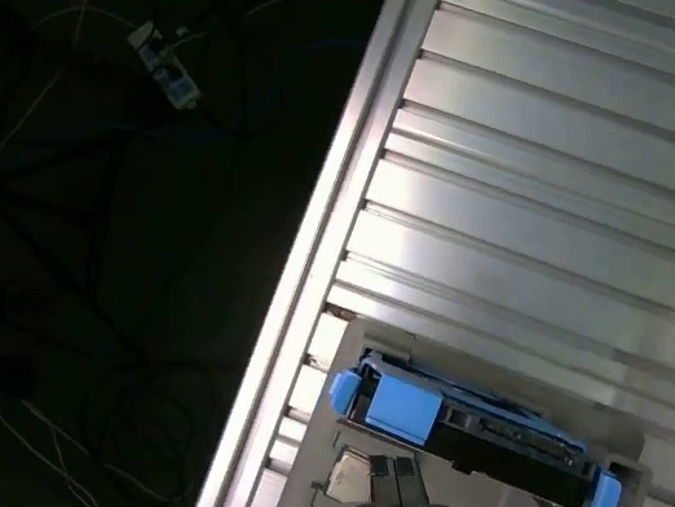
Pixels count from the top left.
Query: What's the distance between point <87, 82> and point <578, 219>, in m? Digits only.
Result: 1.287
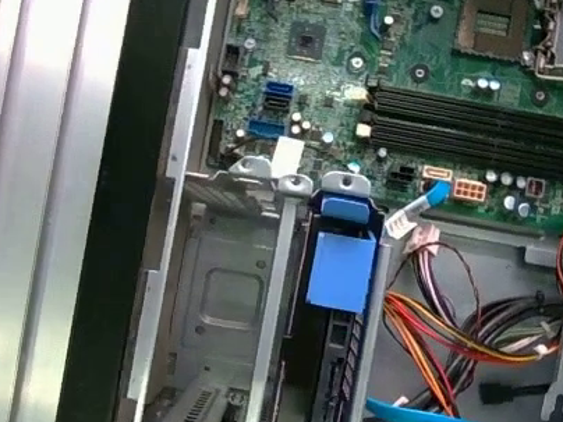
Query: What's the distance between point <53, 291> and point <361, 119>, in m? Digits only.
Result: 0.224
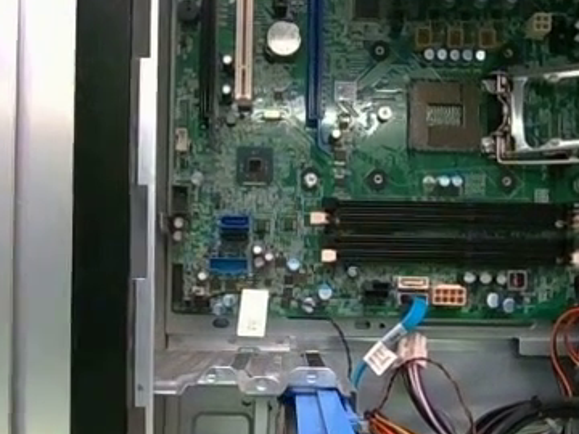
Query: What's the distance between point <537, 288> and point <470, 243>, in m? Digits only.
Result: 0.049
